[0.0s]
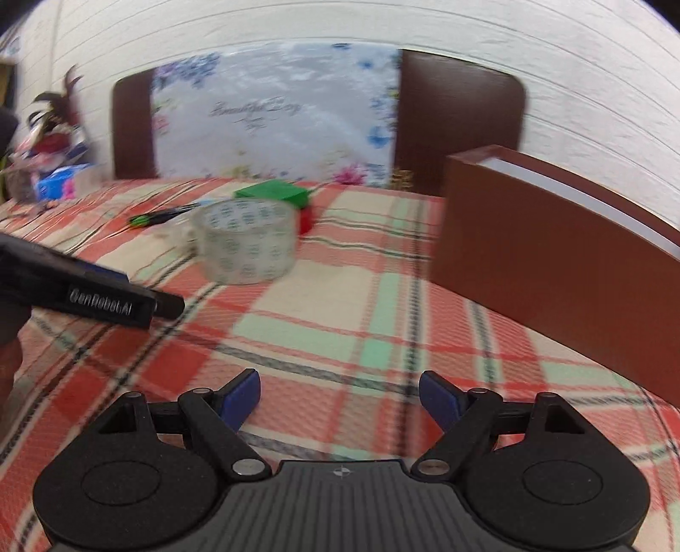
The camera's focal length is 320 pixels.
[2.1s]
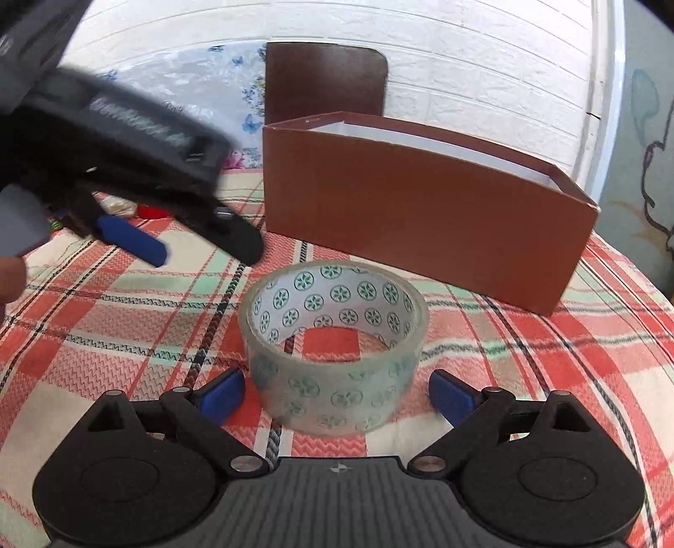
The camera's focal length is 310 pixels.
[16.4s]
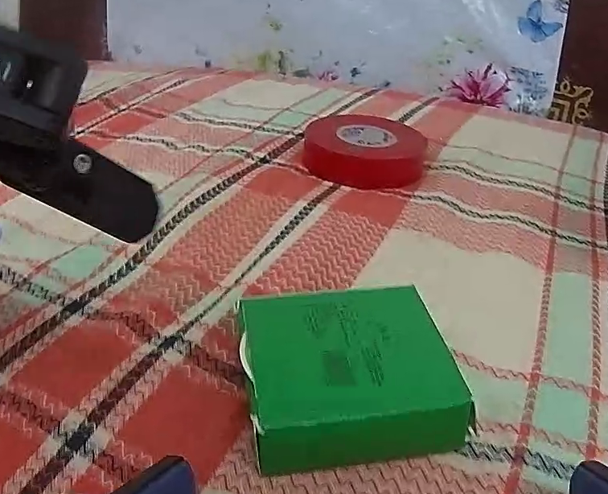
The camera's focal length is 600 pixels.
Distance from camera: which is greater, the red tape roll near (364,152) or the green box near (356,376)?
It's the red tape roll.
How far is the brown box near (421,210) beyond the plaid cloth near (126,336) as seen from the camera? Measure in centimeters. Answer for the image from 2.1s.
About 5.4 cm.
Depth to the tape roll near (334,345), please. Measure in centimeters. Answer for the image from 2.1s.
Around 17.3 cm.
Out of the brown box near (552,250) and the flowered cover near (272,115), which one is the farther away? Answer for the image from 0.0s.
I think the flowered cover.
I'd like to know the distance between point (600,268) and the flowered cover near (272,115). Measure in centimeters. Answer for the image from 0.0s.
They're about 50.4 cm apart.
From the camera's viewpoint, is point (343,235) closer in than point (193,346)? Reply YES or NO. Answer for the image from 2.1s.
NO
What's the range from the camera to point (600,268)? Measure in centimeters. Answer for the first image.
It's roughly 15.5 cm from the lens.
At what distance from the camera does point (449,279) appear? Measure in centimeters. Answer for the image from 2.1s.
That's 24.4 cm.
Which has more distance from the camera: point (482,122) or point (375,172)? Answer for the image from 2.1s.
It would be point (482,122).
